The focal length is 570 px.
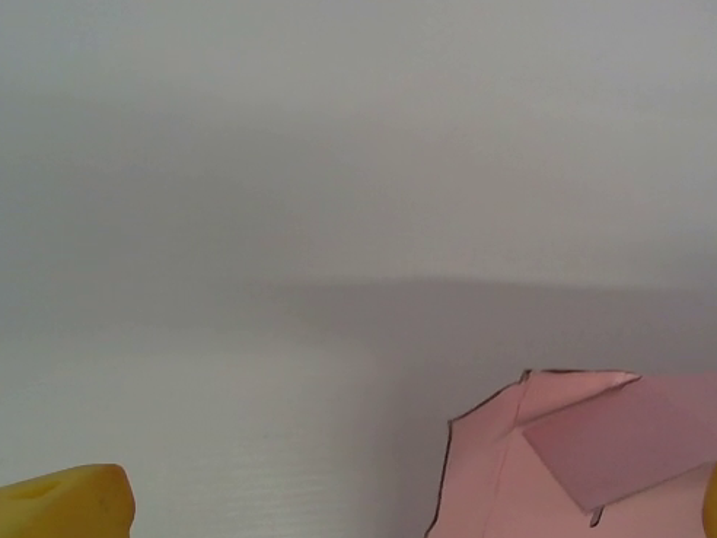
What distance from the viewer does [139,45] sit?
0.821 ft

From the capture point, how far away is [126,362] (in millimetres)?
217

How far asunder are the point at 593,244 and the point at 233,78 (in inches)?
7.33

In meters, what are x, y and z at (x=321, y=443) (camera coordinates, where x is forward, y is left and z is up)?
(0.224, 0.014, -0.069)

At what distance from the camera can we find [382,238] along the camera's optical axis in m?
0.25

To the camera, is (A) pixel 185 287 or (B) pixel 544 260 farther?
(B) pixel 544 260

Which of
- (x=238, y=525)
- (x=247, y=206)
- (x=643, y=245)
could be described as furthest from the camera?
(x=643, y=245)

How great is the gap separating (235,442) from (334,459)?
1.52 inches

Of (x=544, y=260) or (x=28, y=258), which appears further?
(x=544, y=260)

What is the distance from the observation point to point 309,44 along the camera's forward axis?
0.882 ft

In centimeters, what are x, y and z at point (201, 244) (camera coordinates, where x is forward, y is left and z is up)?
(23.4, 6.2, 1.0)

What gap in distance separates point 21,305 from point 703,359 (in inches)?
11.89

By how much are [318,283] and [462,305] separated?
6.5 centimetres

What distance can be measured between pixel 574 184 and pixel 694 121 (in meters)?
0.10

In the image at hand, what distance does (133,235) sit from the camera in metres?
0.23

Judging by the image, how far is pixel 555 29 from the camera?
30.6cm

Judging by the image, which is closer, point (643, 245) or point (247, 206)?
point (247, 206)

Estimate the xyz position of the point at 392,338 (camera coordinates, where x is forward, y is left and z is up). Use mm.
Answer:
(241, -15, -30)

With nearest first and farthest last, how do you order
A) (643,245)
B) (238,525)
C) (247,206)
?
(238,525), (247,206), (643,245)

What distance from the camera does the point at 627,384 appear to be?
0.17 meters

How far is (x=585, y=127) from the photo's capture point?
0.29 meters

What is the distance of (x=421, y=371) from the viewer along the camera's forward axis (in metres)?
0.24

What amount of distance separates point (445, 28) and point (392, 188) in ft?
0.31
